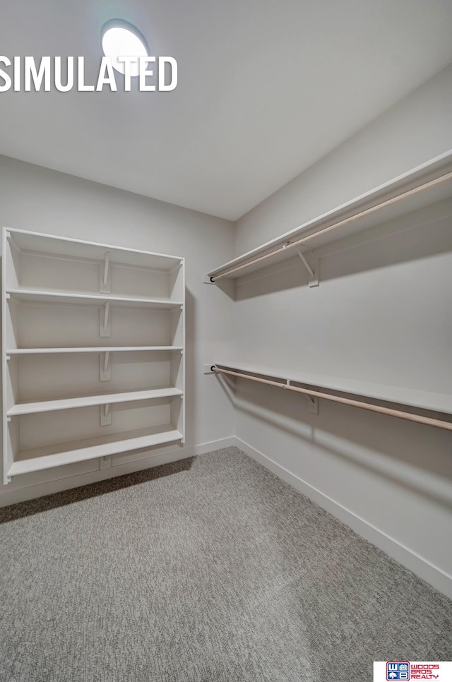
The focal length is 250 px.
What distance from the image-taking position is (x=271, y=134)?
1557mm

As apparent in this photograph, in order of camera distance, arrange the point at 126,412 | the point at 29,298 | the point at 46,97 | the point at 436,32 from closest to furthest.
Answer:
the point at 436,32
the point at 46,97
the point at 29,298
the point at 126,412

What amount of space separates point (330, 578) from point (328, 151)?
255 centimetres

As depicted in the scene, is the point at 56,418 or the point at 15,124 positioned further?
the point at 56,418

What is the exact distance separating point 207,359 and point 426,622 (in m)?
2.11

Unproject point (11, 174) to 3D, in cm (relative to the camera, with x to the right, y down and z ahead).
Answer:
(-154, -120, 176)

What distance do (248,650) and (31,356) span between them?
2067 mm

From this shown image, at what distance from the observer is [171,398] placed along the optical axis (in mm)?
2336

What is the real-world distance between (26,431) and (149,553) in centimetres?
125

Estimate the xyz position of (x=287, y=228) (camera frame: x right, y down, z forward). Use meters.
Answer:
(0.52, -0.94, 2.06)

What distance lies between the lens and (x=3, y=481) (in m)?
1.65

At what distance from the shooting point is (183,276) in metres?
2.05

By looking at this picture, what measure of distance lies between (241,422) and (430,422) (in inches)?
73.0

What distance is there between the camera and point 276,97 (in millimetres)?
1318

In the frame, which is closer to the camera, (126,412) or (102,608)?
(102,608)

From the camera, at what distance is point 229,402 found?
271 cm

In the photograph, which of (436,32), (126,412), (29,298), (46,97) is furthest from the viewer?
(126,412)

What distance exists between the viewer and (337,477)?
1.64m

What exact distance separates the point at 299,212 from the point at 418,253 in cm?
98

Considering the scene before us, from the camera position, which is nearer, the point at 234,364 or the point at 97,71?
the point at 97,71

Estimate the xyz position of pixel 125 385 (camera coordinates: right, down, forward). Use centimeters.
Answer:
(-89, 39, 218)

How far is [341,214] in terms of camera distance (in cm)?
135

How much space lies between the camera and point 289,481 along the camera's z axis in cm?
201
